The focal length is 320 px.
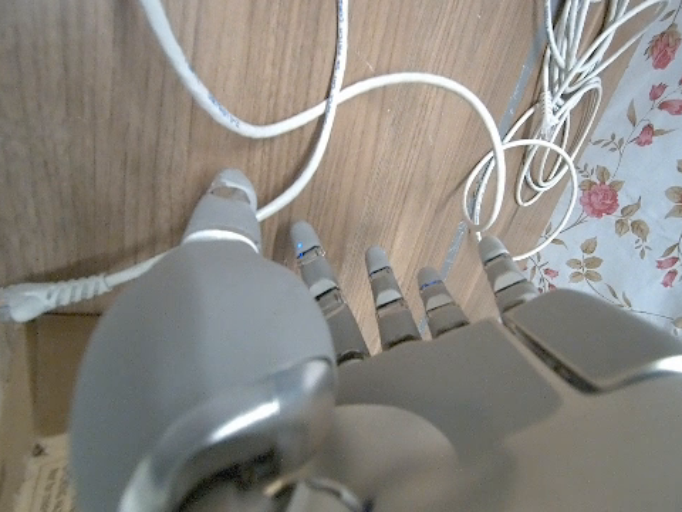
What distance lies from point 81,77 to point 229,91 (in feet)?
0.177

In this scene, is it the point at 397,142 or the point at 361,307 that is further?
the point at 361,307

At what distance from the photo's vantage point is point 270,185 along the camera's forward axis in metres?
0.189

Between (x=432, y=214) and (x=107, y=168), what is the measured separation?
0.245 meters

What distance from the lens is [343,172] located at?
0.711 ft

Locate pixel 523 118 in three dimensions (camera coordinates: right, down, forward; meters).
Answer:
(0.186, -0.127, 0.312)

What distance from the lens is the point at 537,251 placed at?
20.56 inches

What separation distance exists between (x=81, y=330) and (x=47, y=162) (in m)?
0.067

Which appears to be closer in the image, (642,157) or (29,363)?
(29,363)

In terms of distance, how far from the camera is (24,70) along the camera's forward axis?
0.118 metres

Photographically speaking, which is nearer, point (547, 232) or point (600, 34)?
point (600, 34)

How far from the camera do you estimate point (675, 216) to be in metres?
0.387

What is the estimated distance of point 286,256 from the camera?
0.721 ft

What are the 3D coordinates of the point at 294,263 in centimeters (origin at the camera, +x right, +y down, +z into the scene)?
(-3.2, 0.5, 22.6)

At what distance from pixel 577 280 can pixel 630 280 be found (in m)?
0.065

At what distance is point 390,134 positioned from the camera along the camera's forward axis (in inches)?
8.91

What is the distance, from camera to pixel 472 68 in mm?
247
